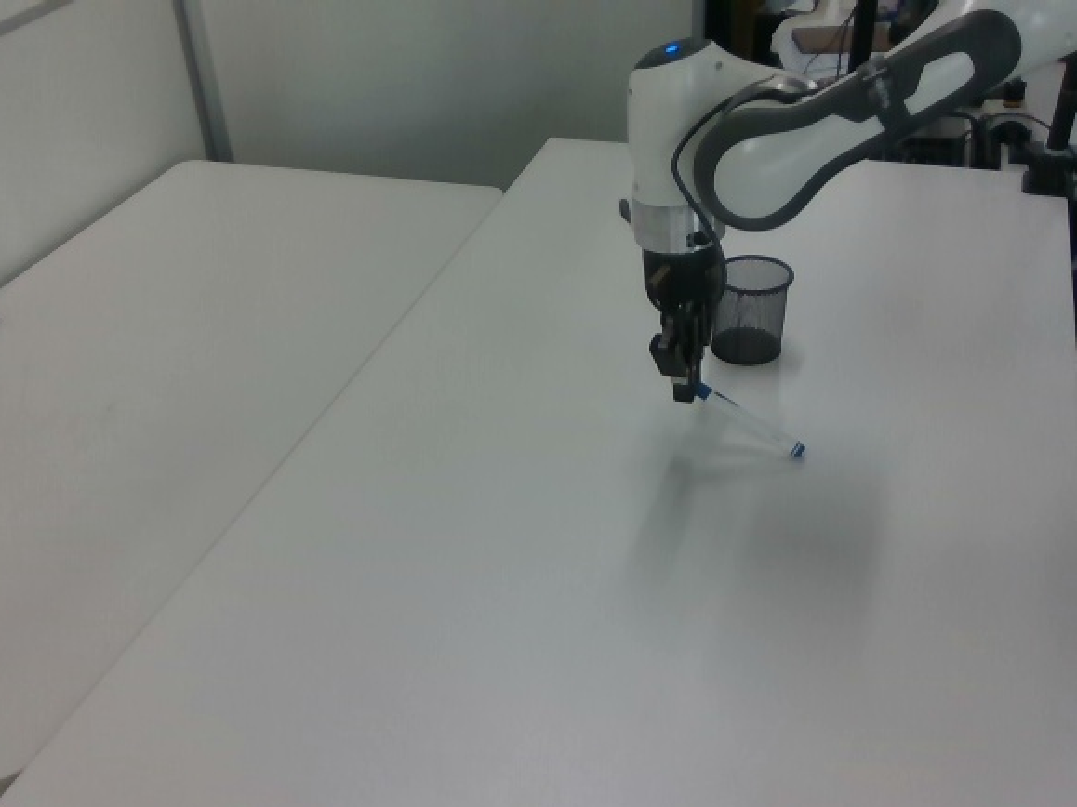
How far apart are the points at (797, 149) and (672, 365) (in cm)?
28.0
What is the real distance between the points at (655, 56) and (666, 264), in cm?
19.3
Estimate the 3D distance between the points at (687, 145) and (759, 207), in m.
0.12
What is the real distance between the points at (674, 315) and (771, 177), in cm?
22.1
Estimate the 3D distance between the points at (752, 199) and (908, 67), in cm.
14.8
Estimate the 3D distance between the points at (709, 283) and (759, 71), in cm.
20.1
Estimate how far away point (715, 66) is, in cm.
98.1
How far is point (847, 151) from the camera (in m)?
0.89
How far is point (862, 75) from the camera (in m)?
0.87
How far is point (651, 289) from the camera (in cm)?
110.8
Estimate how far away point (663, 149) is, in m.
1.01
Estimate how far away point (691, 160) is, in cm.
101.4
